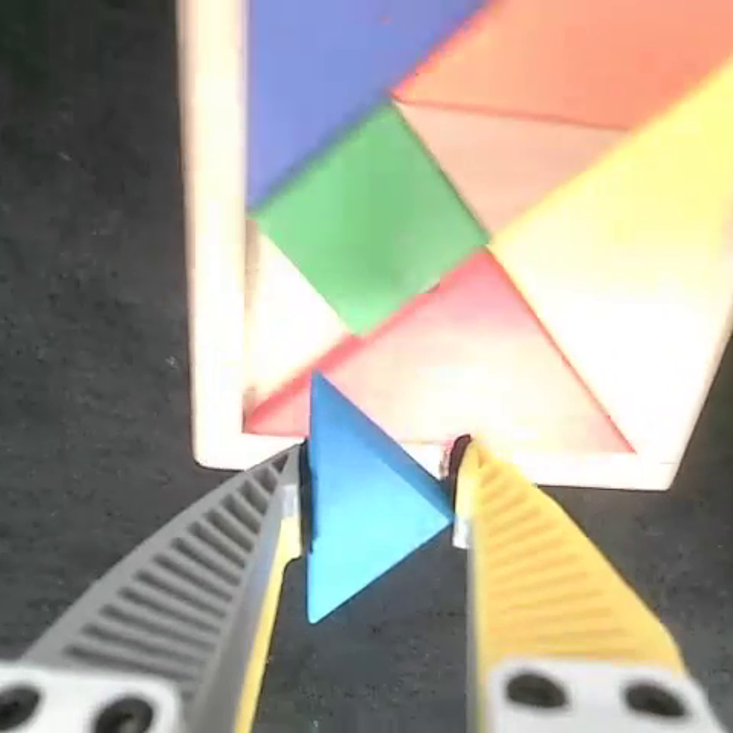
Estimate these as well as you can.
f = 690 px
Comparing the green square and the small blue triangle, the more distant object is the green square.
